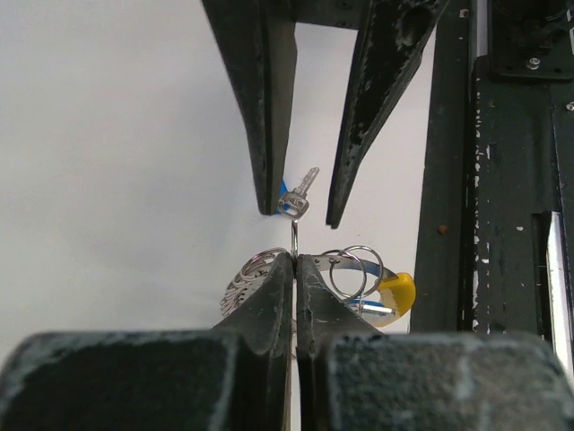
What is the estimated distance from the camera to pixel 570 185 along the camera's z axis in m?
0.284

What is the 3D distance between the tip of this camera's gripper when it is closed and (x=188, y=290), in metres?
0.170

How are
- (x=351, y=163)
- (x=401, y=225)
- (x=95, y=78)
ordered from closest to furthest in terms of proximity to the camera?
(x=351, y=163) < (x=401, y=225) < (x=95, y=78)

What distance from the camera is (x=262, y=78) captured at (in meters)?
0.115

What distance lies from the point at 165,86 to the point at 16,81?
0.626 feet

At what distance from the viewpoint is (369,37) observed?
0.101 m

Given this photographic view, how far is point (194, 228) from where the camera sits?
32.2 cm

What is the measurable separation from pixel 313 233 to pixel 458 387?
10.77 inches

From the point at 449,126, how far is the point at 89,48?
0.420 meters

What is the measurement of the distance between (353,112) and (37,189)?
36.0 cm

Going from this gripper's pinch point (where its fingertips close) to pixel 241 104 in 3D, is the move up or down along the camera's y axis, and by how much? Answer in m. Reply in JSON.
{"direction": "up", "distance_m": 0.053}

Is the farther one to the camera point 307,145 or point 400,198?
point 307,145

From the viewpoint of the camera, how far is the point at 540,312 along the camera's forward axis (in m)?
0.247

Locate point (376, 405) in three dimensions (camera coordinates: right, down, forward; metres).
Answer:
(0.007, 0.015, 0.029)

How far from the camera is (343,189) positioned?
0.444 feet

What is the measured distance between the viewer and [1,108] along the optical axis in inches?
17.17

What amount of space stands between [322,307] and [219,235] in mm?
232

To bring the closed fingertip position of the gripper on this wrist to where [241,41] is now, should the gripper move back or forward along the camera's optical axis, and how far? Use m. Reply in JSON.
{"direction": "back", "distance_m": 0.040}

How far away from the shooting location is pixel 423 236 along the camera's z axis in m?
0.296

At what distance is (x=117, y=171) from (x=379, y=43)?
0.321 m

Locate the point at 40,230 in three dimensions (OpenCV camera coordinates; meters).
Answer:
(-0.216, 0.013, 0.345)

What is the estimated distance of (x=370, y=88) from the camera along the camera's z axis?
0.110 meters

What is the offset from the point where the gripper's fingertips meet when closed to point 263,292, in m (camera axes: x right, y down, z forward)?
(-0.010, 0.002, -0.046)

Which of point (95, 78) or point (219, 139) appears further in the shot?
point (95, 78)

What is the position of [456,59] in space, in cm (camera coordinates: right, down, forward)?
(17.2, -15.7, 38.5)

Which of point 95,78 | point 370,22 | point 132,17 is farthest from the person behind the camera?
point 132,17

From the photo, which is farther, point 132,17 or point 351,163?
point 132,17
